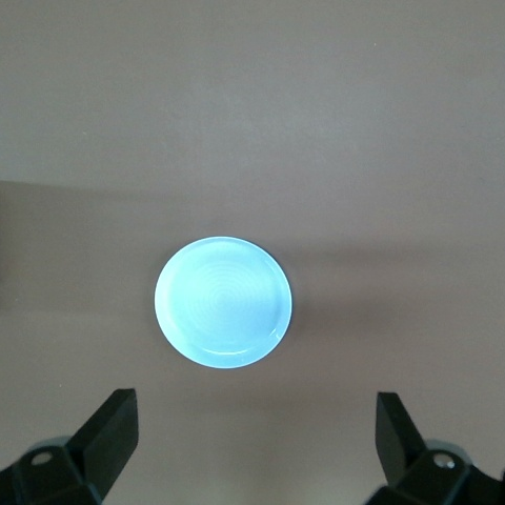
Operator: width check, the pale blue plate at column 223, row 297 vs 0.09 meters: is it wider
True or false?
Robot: true
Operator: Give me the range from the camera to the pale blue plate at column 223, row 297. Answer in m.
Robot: Around 0.564 meters.
